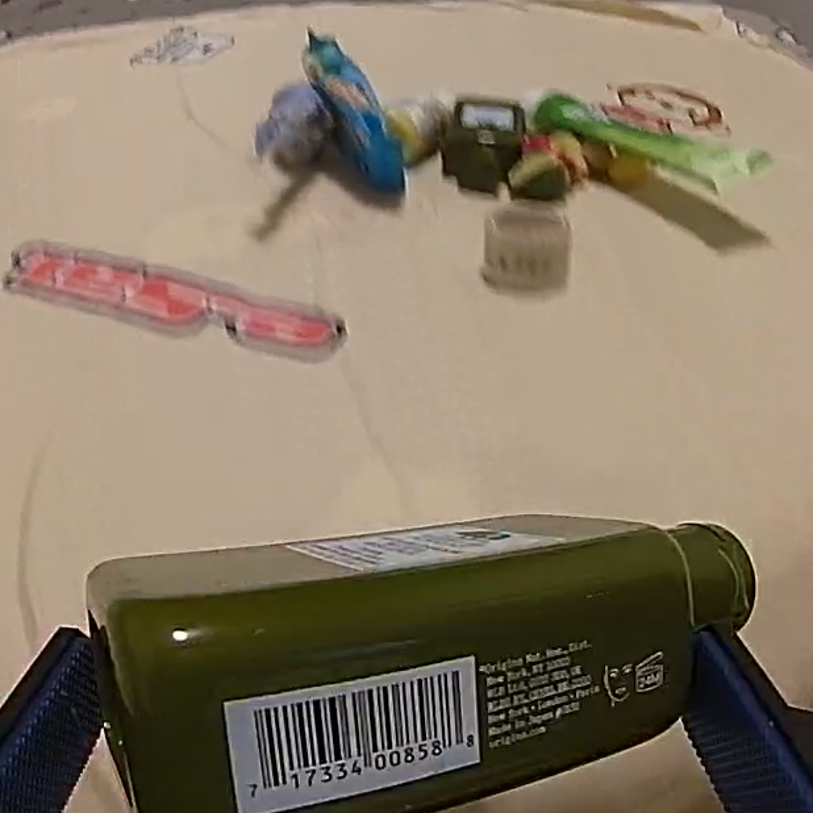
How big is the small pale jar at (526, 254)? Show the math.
Actual size ~ 3.6 cm
Endpoints: (524, 293), (530, 203)
Size in the image = sqrt((530 - 524)**2 + (293 - 203)**2) = 90 px
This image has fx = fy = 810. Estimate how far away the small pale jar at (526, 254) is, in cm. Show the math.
Distance from the camera = focal length * actual size / size in the image = 810 * 3.6 / 90 = 32.4 cm
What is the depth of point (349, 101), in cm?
34.6
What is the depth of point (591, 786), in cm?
17.4
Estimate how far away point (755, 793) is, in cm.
8.1
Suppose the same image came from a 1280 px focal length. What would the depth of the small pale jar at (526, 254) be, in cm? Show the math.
Distance from the camera = focal length * actual size / size in the image = 1280 * 3.6 / 90 = 51.2 cm
